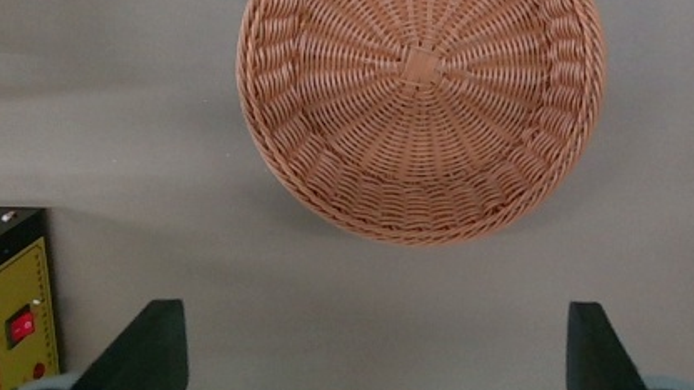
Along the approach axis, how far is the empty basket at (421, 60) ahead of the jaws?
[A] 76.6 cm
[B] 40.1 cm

B

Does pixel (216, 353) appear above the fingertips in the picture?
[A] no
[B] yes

A

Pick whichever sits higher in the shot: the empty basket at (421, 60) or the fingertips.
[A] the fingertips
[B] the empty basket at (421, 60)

B

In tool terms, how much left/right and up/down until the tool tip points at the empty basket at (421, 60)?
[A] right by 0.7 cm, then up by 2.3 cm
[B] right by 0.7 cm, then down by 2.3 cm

A

